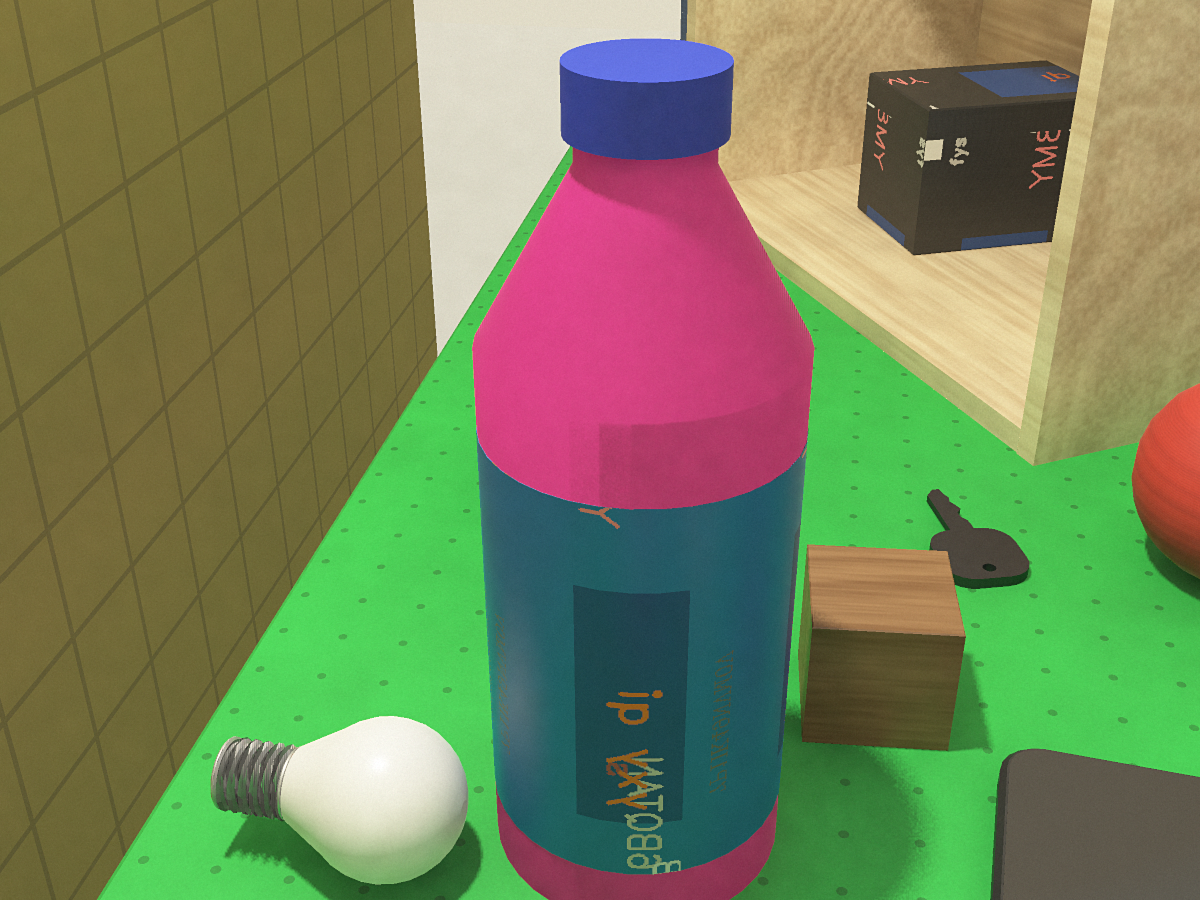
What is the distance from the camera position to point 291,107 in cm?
63.0

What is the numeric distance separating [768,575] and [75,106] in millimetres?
306

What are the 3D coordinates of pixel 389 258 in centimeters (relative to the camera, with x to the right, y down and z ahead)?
(-11.9, -10.8, 78.8)

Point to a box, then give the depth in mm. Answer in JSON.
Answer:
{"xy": [966, 154], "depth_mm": 587}

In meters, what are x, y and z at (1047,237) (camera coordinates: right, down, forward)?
(0.198, -0.094, 0.617)

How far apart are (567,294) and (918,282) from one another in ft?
1.206

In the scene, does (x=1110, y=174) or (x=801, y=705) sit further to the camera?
(x=1110, y=174)

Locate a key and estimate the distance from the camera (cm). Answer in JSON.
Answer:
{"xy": [976, 549], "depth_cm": 41.7}

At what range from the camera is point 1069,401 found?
45.9cm

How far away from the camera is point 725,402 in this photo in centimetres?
24.1

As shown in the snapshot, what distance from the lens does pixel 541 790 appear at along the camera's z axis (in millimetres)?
290

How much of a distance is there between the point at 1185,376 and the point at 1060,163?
0.525ft

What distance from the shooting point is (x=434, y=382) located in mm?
522

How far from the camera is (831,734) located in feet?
1.136

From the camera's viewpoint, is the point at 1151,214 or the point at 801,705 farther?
the point at 1151,214

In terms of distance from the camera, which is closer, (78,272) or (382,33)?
(78,272)

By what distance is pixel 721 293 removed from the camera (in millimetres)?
241

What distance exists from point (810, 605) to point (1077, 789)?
74 mm

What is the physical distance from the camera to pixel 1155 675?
1.218 feet
